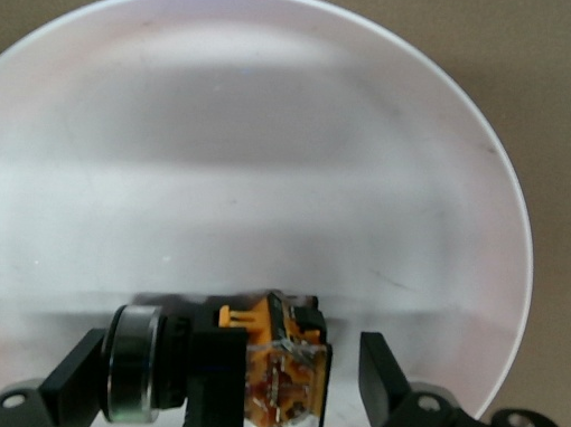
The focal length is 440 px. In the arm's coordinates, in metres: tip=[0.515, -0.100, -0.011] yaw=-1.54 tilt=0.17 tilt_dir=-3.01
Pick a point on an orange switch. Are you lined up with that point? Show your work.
Orange switch: at (243, 380)
Spot straight below the gripper: (240, 343)
Error right in the image ≈ 0.002 m
Error up in the image ≈ 0.013 m (measured in the arm's xy plane; from this camera angle, the point appears below the landing spot)
Image right, in the arm's axes = (cos(yaw), sin(yaw)) = (cos(-1.54), sin(-1.54)) = (0.031, -1.000)
Image up, in the arm's axes = (-sin(yaw), cos(yaw)) = (1.000, 0.031)
Move = error right × image right + error up × image up = 0.002 × (0.031, -1.000) + 0.013 × (1.000, 0.031) = (0.013, -0.002) m
Target = tip + move = (0.515, -0.100) + (0.013, -0.002) = (0.528, -0.102) m
Length of the move = √(0.013² + (-0.002)²) = 0.013 m
Lined up (within 0.02 m)? 0.013 < 0.02, so yes
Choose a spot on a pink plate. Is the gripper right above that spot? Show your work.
Pink plate: at (221, 140)
Spot straight below the gripper: (240, 343)
Error right in the image ≈ -0.004 m
Error up in the image ≈ 0.079 m
Image right, in the arm's axes = (cos(yaw), sin(yaw)) = (cos(-1.54), sin(-1.54)) = (0.031, -1.000)
Image up, in the arm's axes = (-sin(yaw), cos(yaw)) = (1.000, 0.031)
Move = error right × image right + error up × image up = -0.004 × (0.031, -1.000) + 0.079 × (1.000, 0.031) = (0.079, 0.006) m
Target = tip + move = (0.515, -0.100) + (0.079, 0.006) = (0.594, -0.094) m
Length of the move = √(0.079² + 0.006²) = 0.079 m
Lined up (within 0.02 m)? 0.079 ≥ 0.02, so no
